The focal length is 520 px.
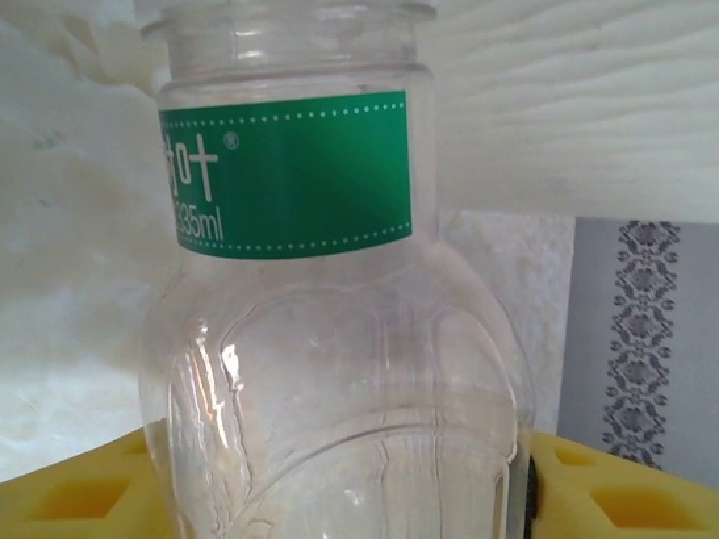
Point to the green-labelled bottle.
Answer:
(327, 381)

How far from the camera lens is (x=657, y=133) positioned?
0.755 feet

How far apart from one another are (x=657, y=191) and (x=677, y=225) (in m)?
0.47

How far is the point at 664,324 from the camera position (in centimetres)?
64.8

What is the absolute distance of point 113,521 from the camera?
0.06 metres

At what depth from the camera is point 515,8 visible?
9.47 inches

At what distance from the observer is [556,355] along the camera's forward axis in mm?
619

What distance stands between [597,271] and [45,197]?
0.68 meters

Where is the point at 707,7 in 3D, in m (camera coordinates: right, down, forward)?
(0.133, -0.100, 0.195)

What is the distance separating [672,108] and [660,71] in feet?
0.06

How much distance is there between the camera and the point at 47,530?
0.198 feet

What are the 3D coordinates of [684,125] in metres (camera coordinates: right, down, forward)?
(0.140, -0.062, 0.222)

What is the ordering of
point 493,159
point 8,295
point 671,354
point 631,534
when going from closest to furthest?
point 631,534 < point 8,295 < point 493,159 < point 671,354

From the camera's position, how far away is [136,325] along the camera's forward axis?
0.20 meters

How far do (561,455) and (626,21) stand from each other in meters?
0.20

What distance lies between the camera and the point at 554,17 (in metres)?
0.23

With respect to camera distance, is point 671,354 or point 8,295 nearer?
point 8,295

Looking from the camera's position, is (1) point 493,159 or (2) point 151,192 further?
(1) point 493,159
